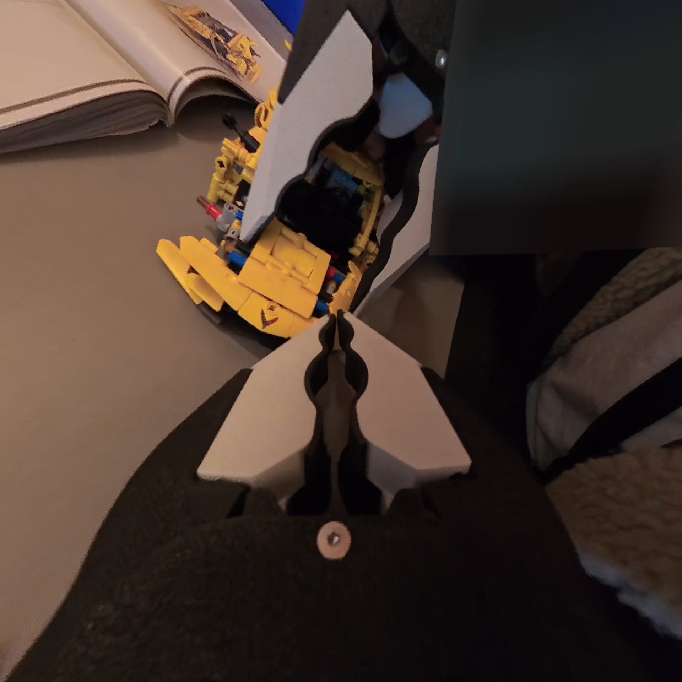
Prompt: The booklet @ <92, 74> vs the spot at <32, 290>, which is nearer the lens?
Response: The spot at <32, 290>

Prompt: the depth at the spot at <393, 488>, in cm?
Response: 7.0 centimetres

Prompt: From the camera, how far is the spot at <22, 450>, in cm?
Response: 9.7 centimetres

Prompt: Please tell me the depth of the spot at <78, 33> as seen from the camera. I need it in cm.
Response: 15.5 centimetres

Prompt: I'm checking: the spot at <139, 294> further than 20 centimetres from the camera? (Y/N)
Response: N

